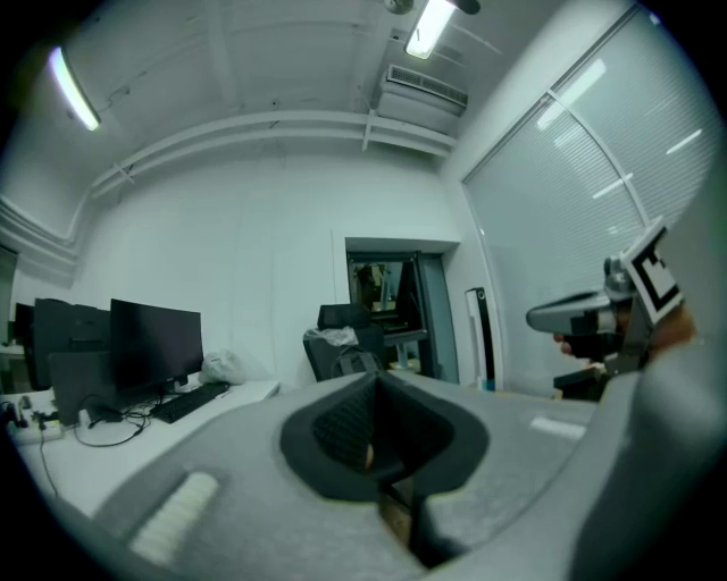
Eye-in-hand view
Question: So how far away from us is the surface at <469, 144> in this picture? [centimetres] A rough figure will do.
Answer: 127 cm

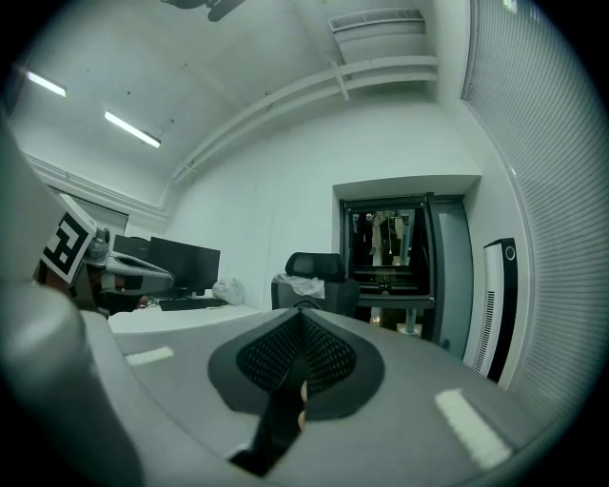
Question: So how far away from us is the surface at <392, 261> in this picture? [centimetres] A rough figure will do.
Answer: 124 cm

